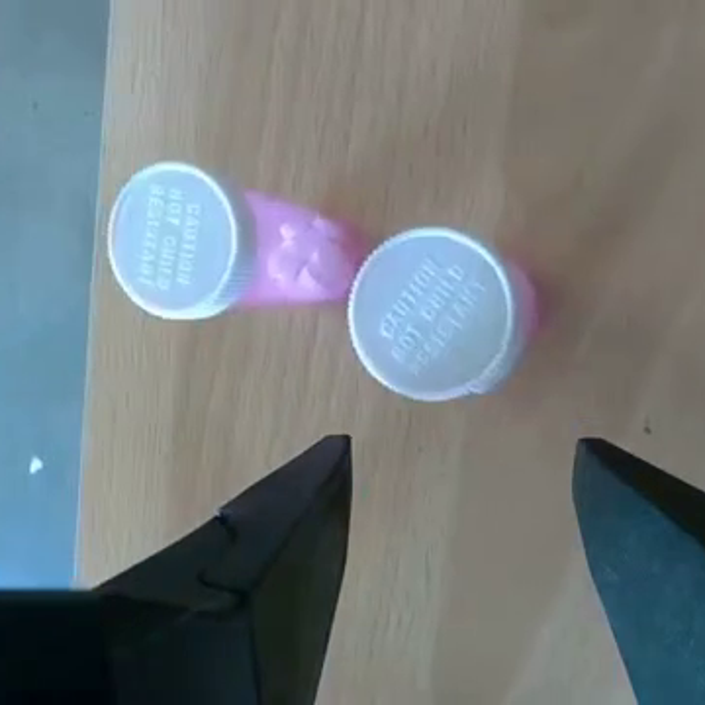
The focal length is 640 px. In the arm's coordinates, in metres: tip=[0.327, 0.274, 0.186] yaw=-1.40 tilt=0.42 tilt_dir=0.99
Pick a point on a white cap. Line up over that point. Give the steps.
White cap: pixel (181, 222)
Where the gripper would land: (521, 422)
Error right in the picture ≈ -0.046 m
Error up in the picture ≈ 0.043 m
Picture right, in the arm's axes = (cos(yaw), sin(yaw)) = (cos(-1.40), sin(-1.40)) = (0.170, -0.985)
Picture up, in the arm's axes = (-sin(yaw), cos(yaw)) = (0.985, 0.170)
Move = error right × picture right + error up × picture up = -0.046 × (0.170, -0.985) + 0.043 × (0.985, 0.170) = (0.035, 0.053) m
Target = tip + move = (0.327, 0.274) + (0.035, 0.053) = (0.362, 0.327) m
Distance to move = √(0.035² + 0.053²) = 0.064 m
Already lined up (within 0.02 m)? 0.064 ≥ 0.02, so no
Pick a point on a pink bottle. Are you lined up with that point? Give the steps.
Pink bottle: pixel (220, 247)
Where the gripper would land: (521, 422)
Error right in the picture ≈ -0.039 m
Error up in the picture ≈ 0.037 m
Picture right, in the arm's axes = (cos(yaw), sin(yaw)) = (cos(-1.40), sin(-1.40)) = (0.170, -0.985)
Picture up, in the arm's axes = (-sin(yaw), cos(yaw)) = (0.985, 0.170)
Move = error right × picture right + error up × picture up = -0.039 × (0.170, -0.985) + 0.037 × (0.985, 0.170) = (0.030, 0.045) m
Target = tip + move = (0.327, 0.274) + (0.030, 0.045) = (0.357, 0.319) m
Distance to move = √(0.030² + 0.045²) = 0.054 m
Lined up (within 0.02 m)? 0.054 ≥ 0.02, so no
